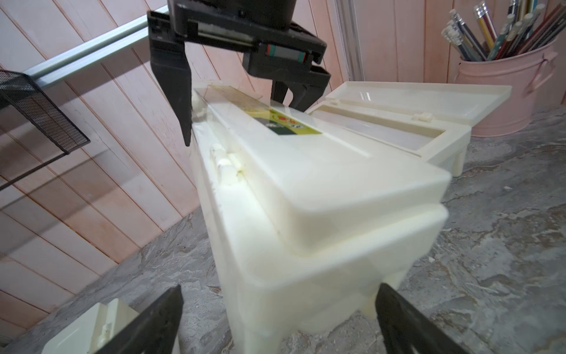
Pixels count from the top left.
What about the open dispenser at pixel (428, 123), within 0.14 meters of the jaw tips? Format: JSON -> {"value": false}
